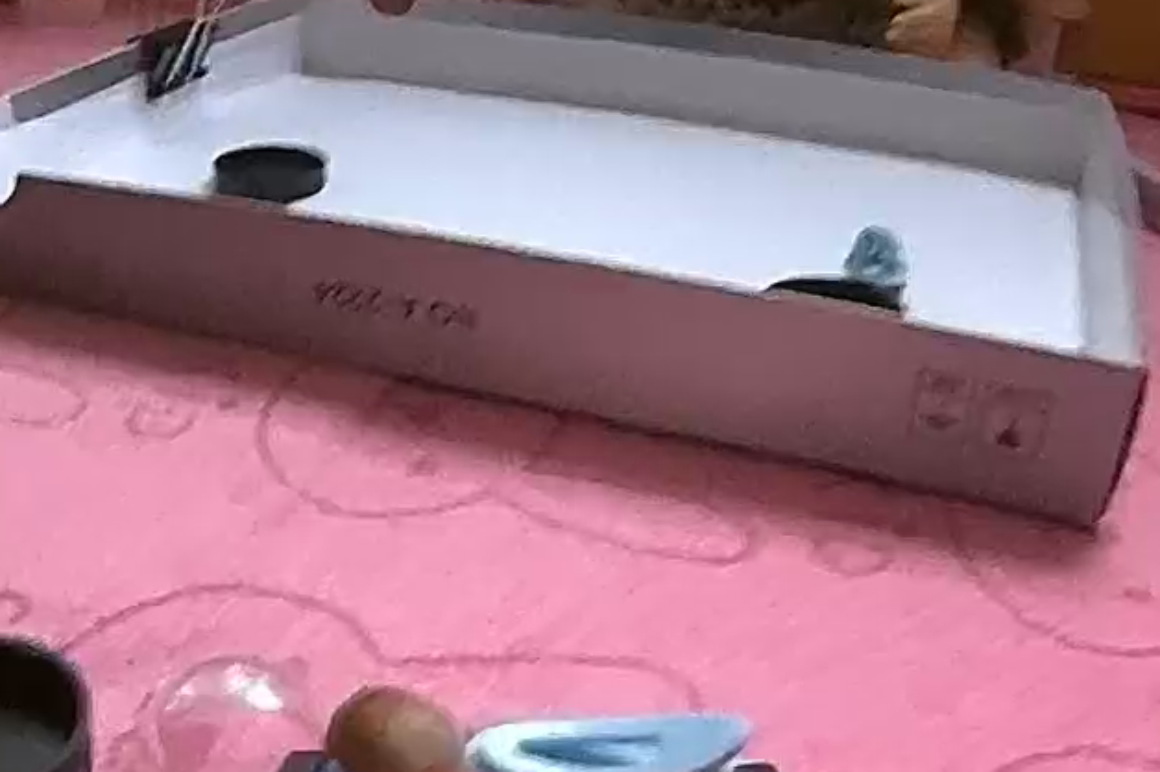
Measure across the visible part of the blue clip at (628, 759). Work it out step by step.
Actual size ≈ 3.6 cm
Opposite edges: (470, 759), (736, 759)
Size in the image = 736 − 470 = 266 px
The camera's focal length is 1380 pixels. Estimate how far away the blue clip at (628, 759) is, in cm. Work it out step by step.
Distance = focal length × actual size / size in the image = 1380 × 3.6 / 266 = 18.7 cm
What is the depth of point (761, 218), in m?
0.392
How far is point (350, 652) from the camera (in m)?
0.221
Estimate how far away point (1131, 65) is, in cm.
55.2
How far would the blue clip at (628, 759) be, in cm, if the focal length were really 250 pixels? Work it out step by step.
Distance = focal length × actual size / size in the image = 250 × 3.6 / 266 = 3.4 cm
